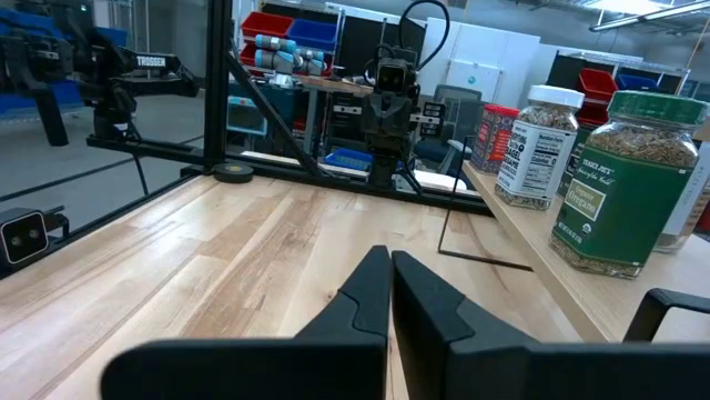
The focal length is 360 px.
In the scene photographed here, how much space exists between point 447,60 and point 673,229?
15.802 feet

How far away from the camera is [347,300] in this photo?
72 millimetres

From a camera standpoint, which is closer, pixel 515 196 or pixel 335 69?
pixel 515 196

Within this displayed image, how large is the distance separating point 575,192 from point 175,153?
2.512 feet

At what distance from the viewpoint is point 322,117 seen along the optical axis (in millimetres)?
2841

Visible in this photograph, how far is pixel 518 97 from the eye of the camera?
471.5 cm

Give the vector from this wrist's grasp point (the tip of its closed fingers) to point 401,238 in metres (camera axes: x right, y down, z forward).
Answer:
(0.063, 0.039, 0.477)

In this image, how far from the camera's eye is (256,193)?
2.187 ft

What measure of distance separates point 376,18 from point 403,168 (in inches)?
169.18

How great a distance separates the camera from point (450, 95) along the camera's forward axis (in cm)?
348.9

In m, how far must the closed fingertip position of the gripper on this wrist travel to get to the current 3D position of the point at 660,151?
0.180

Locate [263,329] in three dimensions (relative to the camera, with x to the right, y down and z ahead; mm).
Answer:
(-87, 120, 340)

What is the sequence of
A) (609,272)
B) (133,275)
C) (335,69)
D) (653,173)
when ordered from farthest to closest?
(335,69)
(133,275)
(609,272)
(653,173)

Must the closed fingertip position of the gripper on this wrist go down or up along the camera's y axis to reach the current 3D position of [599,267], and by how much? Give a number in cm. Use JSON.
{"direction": "down", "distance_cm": 2.1}

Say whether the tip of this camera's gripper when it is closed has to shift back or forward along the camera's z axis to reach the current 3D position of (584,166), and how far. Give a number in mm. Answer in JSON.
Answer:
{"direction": "forward", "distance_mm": 118}

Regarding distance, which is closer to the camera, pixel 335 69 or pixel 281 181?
pixel 281 181

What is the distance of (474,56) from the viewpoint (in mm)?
4611

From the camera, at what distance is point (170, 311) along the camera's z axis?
0.342 metres

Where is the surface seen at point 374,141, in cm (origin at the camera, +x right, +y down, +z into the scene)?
(3.7, -12.2, 72.3)

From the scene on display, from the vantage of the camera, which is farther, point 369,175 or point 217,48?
point 369,175

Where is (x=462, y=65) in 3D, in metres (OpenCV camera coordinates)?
(1.369, -1.773, 4.621)

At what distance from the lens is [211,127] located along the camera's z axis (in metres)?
0.743

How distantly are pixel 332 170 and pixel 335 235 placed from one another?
0.353 metres

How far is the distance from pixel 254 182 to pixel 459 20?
4794mm

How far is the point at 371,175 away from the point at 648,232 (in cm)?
59.0

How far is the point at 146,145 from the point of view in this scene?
2.622 ft

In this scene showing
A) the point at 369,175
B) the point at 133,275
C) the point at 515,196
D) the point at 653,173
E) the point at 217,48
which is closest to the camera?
the point at 653,173
